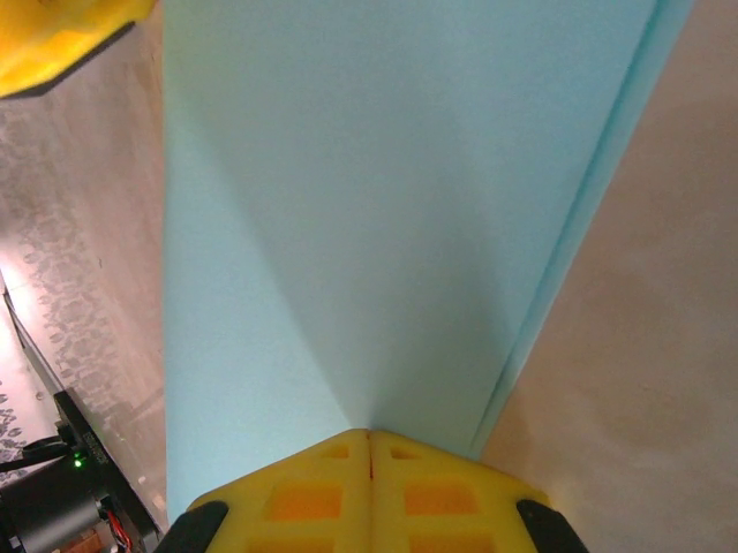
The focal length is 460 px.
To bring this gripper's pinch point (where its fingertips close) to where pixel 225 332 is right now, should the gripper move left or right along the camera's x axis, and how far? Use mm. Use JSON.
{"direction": "left", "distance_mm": 40}

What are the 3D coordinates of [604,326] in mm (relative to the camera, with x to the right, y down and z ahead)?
(27, 5, 53)

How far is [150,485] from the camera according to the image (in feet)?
0.916

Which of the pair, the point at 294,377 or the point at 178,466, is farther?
the point at 178,466

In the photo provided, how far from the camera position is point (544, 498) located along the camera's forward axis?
0.064 meters

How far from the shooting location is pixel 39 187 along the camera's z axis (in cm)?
23.6

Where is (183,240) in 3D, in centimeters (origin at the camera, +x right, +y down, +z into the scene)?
(-5.1, -1.1, 12.4)

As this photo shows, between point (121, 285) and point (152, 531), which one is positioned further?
point (152, 531)

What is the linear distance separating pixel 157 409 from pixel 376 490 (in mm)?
173

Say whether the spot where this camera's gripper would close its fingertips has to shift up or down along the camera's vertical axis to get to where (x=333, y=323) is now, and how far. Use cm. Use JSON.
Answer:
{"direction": "up", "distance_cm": 2.7}

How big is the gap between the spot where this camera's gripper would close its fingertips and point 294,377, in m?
0.025

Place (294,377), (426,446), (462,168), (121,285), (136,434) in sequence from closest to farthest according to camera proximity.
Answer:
1. (462,168)
2. (426,446)
3. (294,377)
4. (121,285)
5. (136,434)

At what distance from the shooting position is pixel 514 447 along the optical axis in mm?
68

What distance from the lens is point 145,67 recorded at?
11.1 cm

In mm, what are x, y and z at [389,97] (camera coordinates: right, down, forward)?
(3, -26, 63)

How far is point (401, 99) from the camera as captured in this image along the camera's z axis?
0.204 ft

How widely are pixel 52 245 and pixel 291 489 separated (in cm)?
26.2

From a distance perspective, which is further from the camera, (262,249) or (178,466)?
(178,466)

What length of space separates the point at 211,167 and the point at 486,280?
0.235 feet

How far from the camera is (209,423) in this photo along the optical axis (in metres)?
0.155

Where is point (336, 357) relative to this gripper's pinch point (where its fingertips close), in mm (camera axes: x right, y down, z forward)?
(-7, -20, -2)

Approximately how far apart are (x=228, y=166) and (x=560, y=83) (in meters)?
0.072

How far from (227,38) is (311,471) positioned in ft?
0.260

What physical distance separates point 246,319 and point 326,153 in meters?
0.054

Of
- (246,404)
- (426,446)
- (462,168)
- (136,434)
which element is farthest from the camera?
(136,434)

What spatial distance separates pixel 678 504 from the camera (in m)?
0.053

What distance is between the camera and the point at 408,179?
66 millimetres
